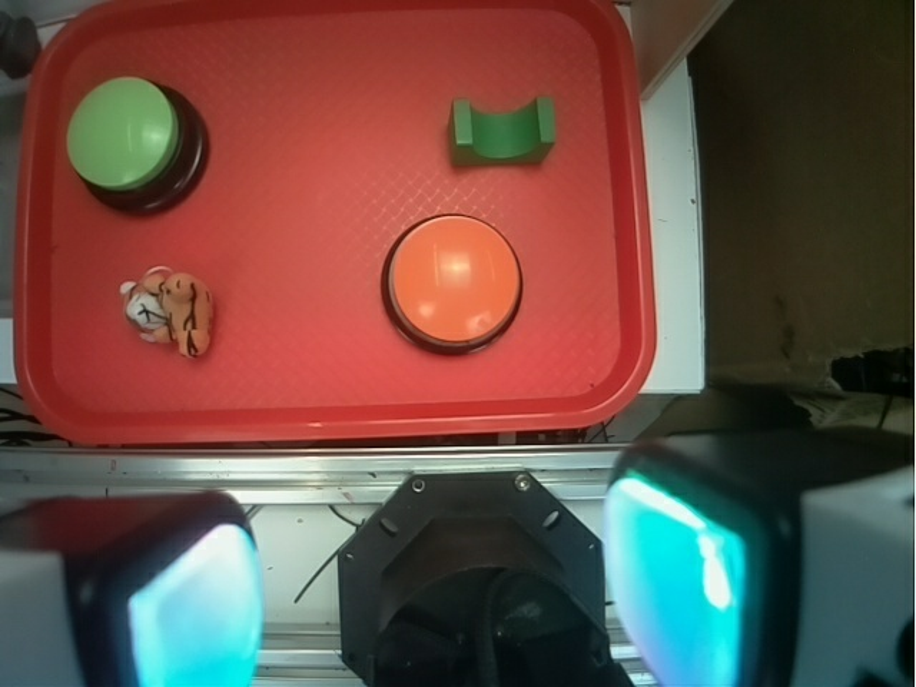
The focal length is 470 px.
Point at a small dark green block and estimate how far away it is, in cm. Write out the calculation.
Location: (504, 128)
Endpoints: (451, 133), (555, 131)
Size in the image = sqrt((555 - 451)^2 + (133 - 131)^2) = 104 px
Real size ≈ 6.7 cm
Distance = focal length * real size / size in the image = 470 * 6.7 / 104 = 30.3 cm
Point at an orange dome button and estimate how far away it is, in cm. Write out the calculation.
Location: (455, 279)
Endpoints: (452, 215), (452, 354)
Size in the image = 354 - 215 = 139 px
Real size ≈ 8.9 cm
Distance = focal length * real size / size in the image = 470 * 8.9 / 139 = 30.1 cm
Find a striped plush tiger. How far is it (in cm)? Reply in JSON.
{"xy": [171, 309], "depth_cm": 29.8}
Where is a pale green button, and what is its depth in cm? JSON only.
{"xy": [126, 135], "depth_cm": 27.8}
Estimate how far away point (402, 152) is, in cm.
32.2
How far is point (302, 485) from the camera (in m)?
0.317
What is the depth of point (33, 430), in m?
0.317
